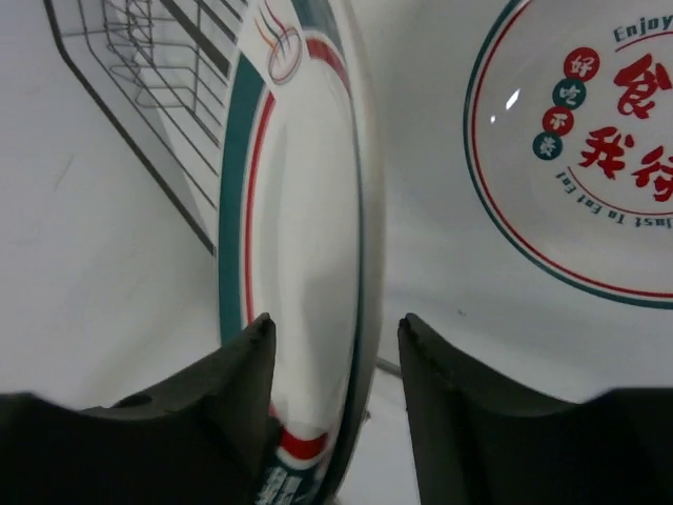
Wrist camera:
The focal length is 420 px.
the point at (629, 188) distance to camera: 243 mm
closest between the point at (598, 310) and the point at (535, 337): The point at (598, 310)
range the point at (428, 432) to the point at (535, 337): 287 mm
line length the point at (598, 310) to the point at (127, 215): 783 mm
estimated depth of the point at (428, 432): 97 mm
farther of the point at (605, 329) and the point at (127, 215): The point at (127, 215)
true distance the point at (605, 329) to the point at (629, 188): 109 mm
the point at (190, 293) distance from viewpoint: 896 mm
